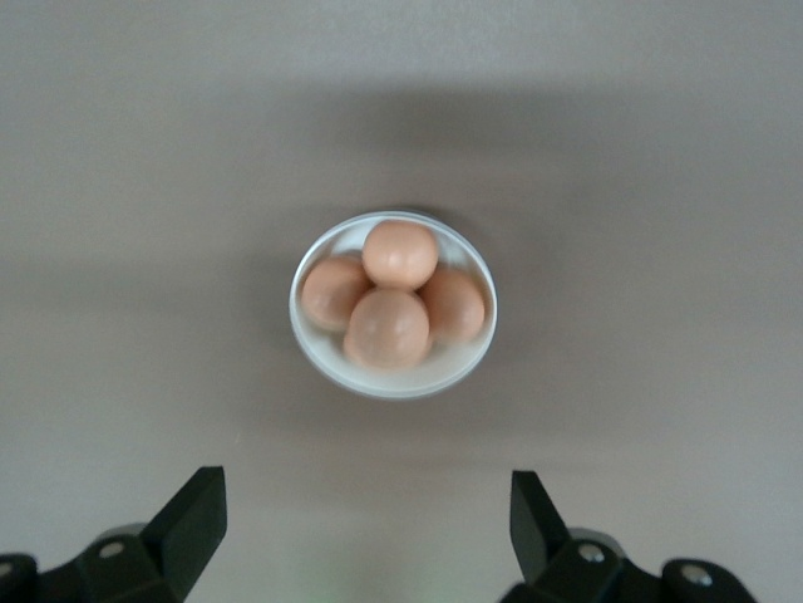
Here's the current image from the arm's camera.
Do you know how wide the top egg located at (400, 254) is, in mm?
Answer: 41 mm
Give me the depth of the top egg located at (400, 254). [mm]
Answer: 259 mm
